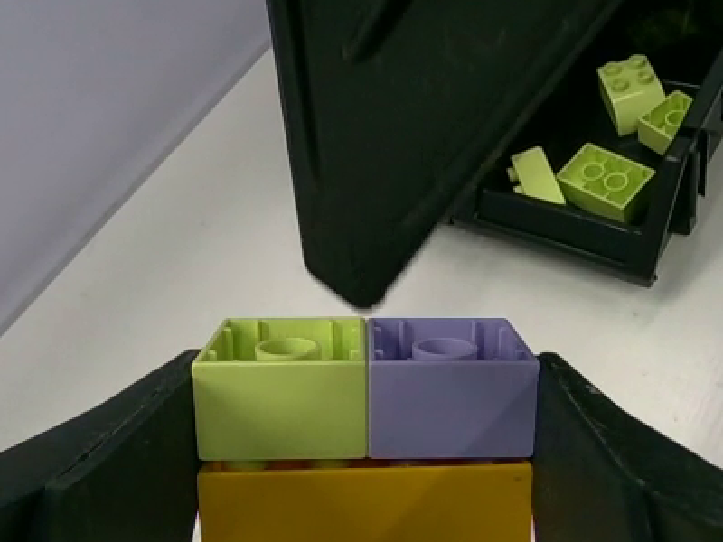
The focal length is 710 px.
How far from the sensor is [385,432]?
127mm

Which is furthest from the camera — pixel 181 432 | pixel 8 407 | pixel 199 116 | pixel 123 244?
pixel 199 116

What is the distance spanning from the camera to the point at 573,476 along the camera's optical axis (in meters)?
0.098

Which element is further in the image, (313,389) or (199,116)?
(199,116)

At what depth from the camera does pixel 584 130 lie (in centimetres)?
45.3

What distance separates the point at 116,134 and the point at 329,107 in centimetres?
55.7

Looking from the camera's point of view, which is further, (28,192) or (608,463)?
(28,192)

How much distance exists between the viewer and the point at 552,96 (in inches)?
17.75

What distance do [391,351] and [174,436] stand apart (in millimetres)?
49

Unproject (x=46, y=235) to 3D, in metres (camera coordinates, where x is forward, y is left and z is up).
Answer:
(0.586, 0.258, 0.029)

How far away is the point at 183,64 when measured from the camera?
0.637 meters

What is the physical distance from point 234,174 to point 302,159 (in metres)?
0.471

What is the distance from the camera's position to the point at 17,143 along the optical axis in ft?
1.796

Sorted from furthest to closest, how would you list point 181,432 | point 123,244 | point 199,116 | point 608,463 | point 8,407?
point 199,116, point 123,244, point 8,407, point 181,432, point 608,463

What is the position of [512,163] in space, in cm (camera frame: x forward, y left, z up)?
(41.6, -8.9, 6.3)

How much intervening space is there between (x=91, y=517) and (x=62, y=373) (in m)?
0.440

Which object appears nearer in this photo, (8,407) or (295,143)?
(295,143)

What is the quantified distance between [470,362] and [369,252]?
0.119 ft

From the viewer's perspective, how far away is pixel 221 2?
0.647 metres

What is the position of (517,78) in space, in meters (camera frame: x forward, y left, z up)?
(0.089, -0.020, 0.024)

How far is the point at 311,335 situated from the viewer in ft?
0.493

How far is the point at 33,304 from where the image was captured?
549 millimetres

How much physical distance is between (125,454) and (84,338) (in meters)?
0.438
